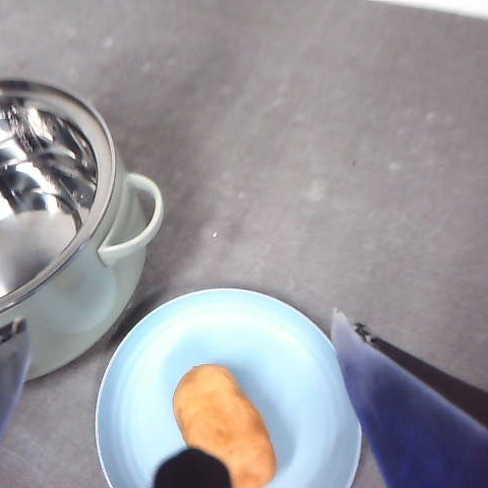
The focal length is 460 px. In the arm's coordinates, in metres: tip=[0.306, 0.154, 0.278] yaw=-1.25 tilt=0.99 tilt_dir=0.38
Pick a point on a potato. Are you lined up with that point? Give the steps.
Potato: at (219, 421)
Spot straight below the gripper: (209, 476)
Gap right in the image ≈ 0.009 m
Gap up in the image ≈ 0.026 m
Image right, in the arm's axes = (cos(yaw), sin(yaw)) = (cos(-1.25), sin(-1.25)) = (0.315, -0.949)
Image up, in the arm's axes = (-sin(yaw), cos(yaw)) = (0.949, 0.315)
Move = gap right × image right + gap up × image up = 0.009 × (0.315, -0.949) + 0.026 × (0.949, 0.315) = (0.028, 0.000) m
Goal = tip + move = (0.306, 0.154) + (0.028, 0.000) = (0.334, 0.154) m
Length of the move = √(0.028² + 0.000²) = 0.028 m
Lined up (within 0.02 m)? 0.028 ≥ 0.02, so no
